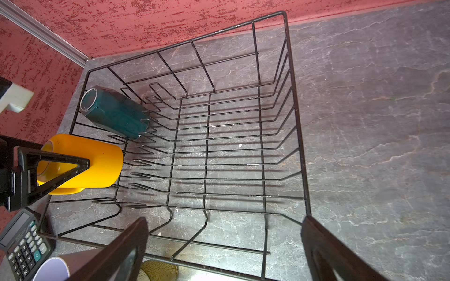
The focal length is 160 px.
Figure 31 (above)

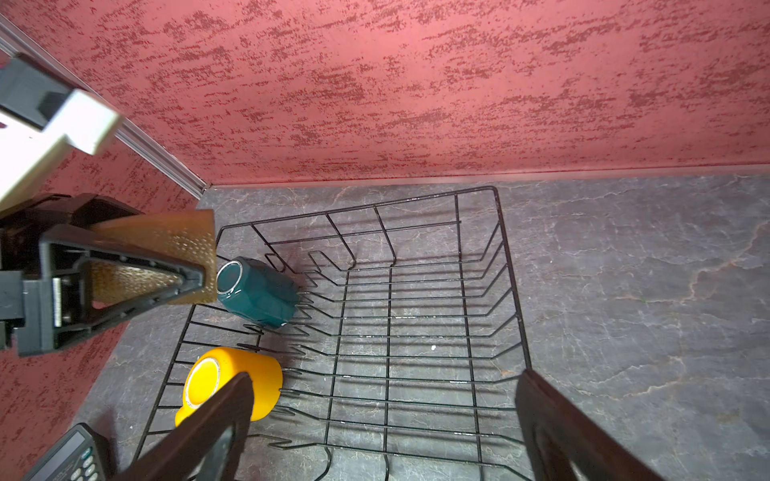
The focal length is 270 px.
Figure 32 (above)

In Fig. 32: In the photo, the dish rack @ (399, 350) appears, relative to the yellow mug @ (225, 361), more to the right.
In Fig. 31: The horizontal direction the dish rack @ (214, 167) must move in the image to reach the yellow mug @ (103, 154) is left.
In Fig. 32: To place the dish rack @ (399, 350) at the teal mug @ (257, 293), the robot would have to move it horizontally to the left in the image.
